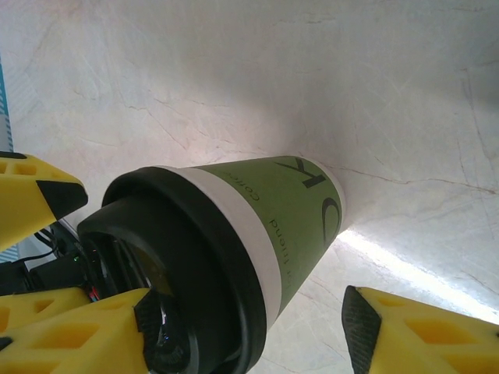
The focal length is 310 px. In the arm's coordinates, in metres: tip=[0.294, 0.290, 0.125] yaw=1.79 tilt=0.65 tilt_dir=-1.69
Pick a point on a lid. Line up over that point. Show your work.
Lid: at (178, 273)
Spot straight below the gripper: (256, 298)
Offset right in the image ≈ -0.015 m
Offset up in the image ≈ 0.012 m
Image right, in the arm's axes = (cos(yaw), sin(yaw)) = (cos(1.79), sin(1.79)) = (-0.217, 0.976)
Image up, in the arm's axes = (-sin(yaw), cos(yaw)) = (-0.976, -0.217)
Move = offset right * image right + offset up * image up = -0.015 * (-0.217, 0.976) + 0.012 * (-0.976, -0.217) = (-0.008, -0.017) m
Target = tip + move = (0.294, 0.290) + (-0.008, -0.017) = (0.286, 0.273) m
Distance to move = sqrt((-0.008)^2 + (-0.017)^2) = 0.019 m
Lined up before the move (within 0.02 m)? 0.019 < 0.02, so yes
